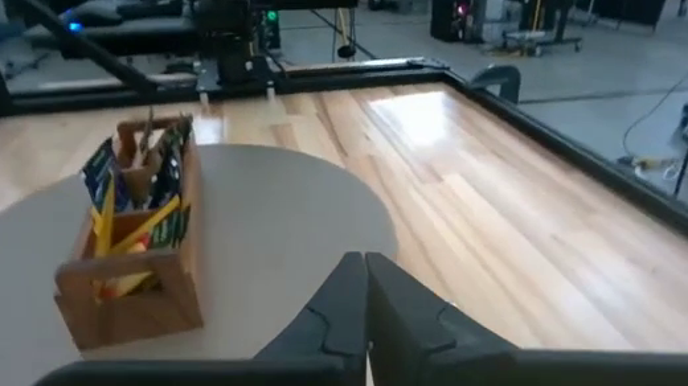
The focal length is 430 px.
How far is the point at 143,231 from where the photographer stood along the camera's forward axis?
0.983 feet

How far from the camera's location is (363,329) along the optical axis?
0.217 feet

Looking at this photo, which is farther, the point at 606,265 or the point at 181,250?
the point at 606,265

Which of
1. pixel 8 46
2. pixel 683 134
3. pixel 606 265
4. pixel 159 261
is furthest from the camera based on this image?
pixel 8 46

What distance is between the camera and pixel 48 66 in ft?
13.534

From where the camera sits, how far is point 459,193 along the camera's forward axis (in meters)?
0.445

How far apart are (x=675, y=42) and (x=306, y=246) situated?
617.3 cm

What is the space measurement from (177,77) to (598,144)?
2.629 metres

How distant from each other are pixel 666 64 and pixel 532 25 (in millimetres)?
1371

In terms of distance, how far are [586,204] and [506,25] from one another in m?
5.475

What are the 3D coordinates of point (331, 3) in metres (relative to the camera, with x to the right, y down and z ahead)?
(-0.031, -0.450, 1.018)

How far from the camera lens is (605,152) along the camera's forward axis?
2.568 m

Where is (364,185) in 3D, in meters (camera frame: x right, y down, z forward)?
(0.021, -0.007, 0.455)

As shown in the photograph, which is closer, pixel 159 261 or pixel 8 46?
pixel 159 261

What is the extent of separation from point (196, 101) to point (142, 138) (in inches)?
10.95

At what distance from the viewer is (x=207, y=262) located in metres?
0.344

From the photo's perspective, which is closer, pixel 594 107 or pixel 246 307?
pixel 246 307

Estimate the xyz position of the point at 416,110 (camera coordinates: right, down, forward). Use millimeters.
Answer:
(108, -125, 655)

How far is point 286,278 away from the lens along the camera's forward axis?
12.95 inches

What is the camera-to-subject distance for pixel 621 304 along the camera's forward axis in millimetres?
311

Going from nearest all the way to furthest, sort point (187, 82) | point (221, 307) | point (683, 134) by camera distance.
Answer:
point (221, 307) → point (187, 82) → point (683, 134)

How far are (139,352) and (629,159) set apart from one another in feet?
9.233

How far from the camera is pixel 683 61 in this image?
4303 millimetres
